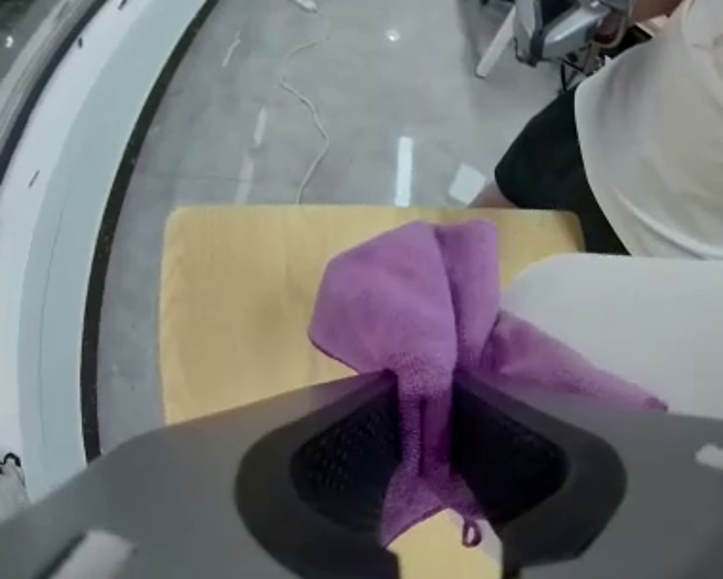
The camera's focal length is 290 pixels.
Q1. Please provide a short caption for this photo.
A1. A gripper holds a purple cloth above a light wooden surface.

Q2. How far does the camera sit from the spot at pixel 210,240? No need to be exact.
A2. Around 33 centimeters

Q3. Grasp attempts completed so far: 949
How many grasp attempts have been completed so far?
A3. 949 grasp attempts

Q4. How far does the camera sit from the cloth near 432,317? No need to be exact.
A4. Around 10 centimeters

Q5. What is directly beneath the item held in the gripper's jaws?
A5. A light wooden surface is beneath the held purple cloth.

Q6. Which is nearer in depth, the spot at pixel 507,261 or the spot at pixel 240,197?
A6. The spot at pixel 507,261

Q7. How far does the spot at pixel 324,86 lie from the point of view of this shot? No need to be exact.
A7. Around 115 centimeters

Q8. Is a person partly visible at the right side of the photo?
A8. Yes, partly visible.

